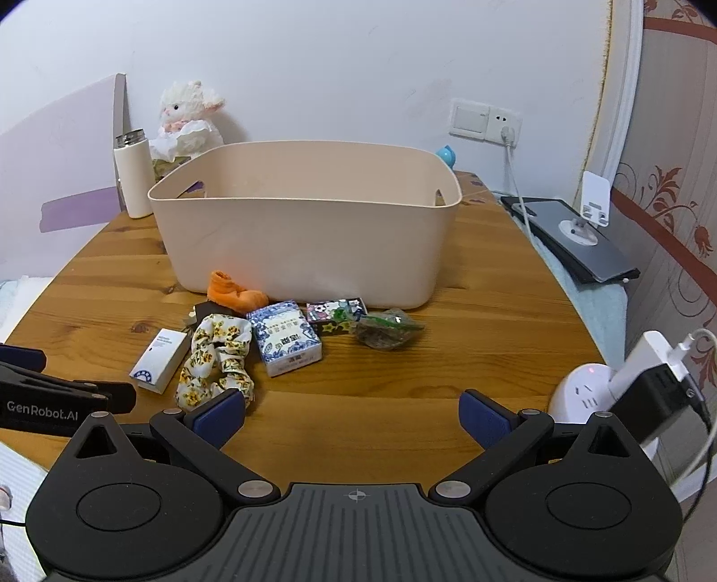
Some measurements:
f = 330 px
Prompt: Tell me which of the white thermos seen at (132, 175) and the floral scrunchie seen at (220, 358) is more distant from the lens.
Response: The white thermos is farther.

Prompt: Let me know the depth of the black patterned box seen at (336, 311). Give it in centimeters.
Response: Somewhere near 29.0 centimeters.

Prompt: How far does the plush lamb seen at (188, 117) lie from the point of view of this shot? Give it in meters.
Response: Roughly 0.531 meters.

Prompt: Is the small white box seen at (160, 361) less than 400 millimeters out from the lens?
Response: Yes

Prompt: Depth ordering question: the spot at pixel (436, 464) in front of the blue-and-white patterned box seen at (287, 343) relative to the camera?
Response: Yes

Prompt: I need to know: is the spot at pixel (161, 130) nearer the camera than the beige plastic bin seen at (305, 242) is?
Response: No

